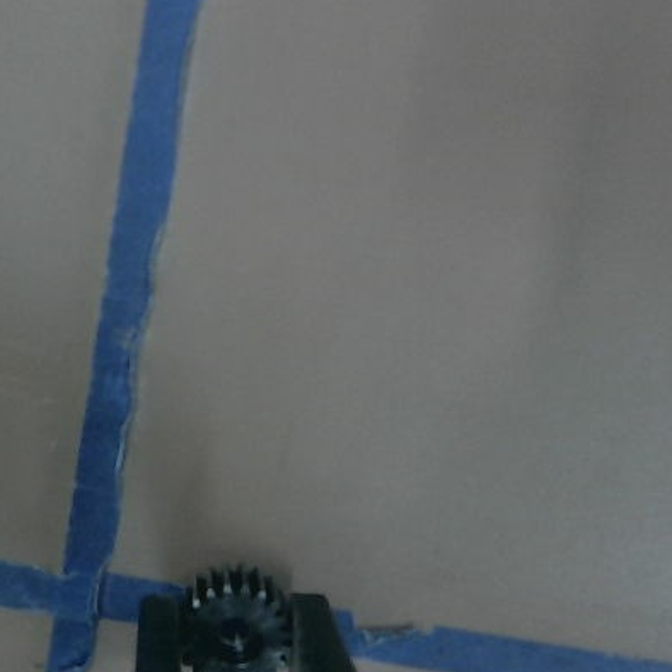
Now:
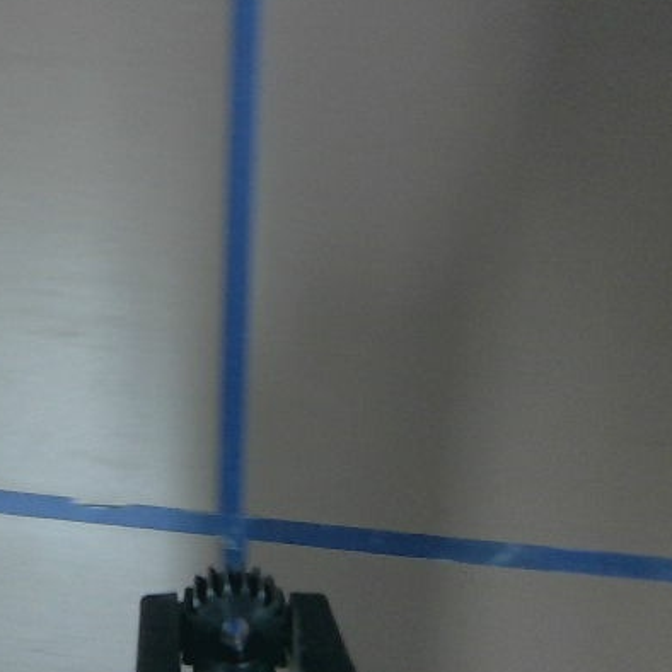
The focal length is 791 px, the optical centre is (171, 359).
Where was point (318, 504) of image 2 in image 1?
out of view
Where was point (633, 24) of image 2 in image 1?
out of view
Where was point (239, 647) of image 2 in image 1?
on the gripper
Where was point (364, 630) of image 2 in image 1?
out of view
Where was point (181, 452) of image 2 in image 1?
out of view
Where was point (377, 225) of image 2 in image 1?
out of view
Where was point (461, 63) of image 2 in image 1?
out of view
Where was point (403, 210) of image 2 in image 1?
out of view
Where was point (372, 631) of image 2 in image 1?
out of view
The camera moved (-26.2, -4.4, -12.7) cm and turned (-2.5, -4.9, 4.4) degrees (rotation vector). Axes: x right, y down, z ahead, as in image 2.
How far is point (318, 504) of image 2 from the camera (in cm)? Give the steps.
In image 1: out of view, so can't triangulate
Estimated depth ~ 30.8 cm
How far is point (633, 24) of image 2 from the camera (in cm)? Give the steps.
In image 1: out of view, so can't triangulate
Estimated depth ~ 26.3 cm
